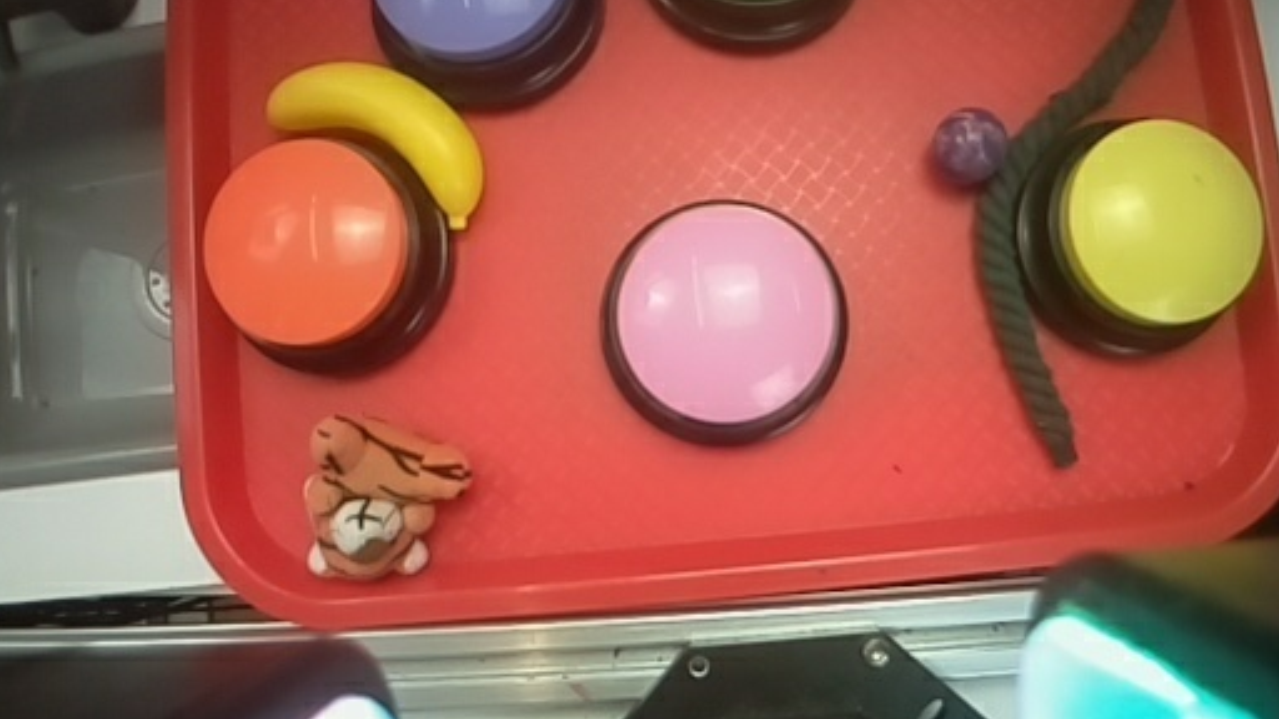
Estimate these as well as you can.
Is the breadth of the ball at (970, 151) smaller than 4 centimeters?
Yes.

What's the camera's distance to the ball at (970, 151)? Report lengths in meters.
Approximately 0.289 meters.

